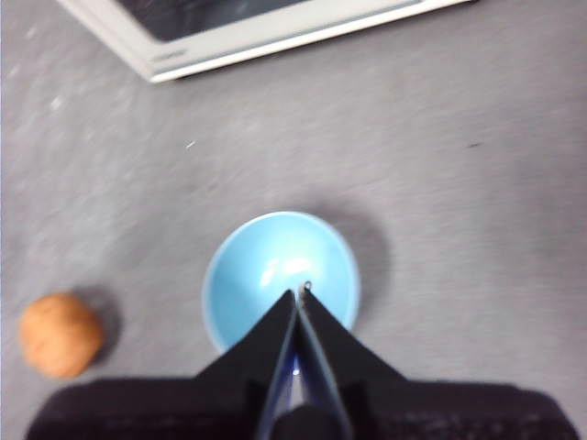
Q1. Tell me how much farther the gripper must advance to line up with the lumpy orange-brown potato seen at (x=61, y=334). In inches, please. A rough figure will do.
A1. 7 inches.

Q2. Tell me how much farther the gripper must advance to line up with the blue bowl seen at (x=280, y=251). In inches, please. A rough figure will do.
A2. 8 inches.

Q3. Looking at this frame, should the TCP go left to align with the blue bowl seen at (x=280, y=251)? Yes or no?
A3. Yes.

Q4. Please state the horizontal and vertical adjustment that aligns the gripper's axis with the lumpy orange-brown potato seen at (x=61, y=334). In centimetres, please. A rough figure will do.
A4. Left: 21 centimetres and down: 16 centimetres.

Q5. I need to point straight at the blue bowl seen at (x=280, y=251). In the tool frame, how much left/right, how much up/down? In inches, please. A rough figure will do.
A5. Left: 1 inch and down: 3 inches.

